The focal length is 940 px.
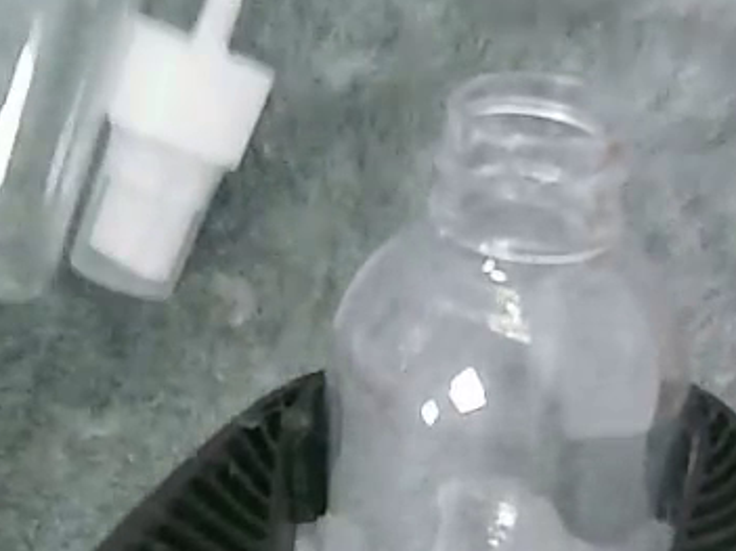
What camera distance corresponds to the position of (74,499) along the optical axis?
0.174 metres

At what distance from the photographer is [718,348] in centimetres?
17.0

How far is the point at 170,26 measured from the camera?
0.166 metres

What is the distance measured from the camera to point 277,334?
17.0 centimetres

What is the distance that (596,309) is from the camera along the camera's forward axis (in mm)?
127

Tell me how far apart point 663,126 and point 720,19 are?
0.022m

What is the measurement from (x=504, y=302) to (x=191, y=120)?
0.058 m

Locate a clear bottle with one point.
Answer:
[500,359]

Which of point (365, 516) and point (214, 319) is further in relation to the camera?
point (214, 319)

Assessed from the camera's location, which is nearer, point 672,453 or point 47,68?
point 672,453

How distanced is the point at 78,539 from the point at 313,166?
7.7 centimetres

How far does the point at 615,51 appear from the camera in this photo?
0.165 m

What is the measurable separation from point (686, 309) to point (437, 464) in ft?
0.221

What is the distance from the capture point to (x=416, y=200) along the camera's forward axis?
0.552 feet

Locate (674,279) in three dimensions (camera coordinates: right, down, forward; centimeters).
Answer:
(5.6, 0.1, 16.9)

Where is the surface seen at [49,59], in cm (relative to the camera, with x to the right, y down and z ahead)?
(-5.2, -3.6, 16.5)

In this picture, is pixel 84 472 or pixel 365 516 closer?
pixel 365 516

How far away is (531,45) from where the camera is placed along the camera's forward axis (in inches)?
6.50
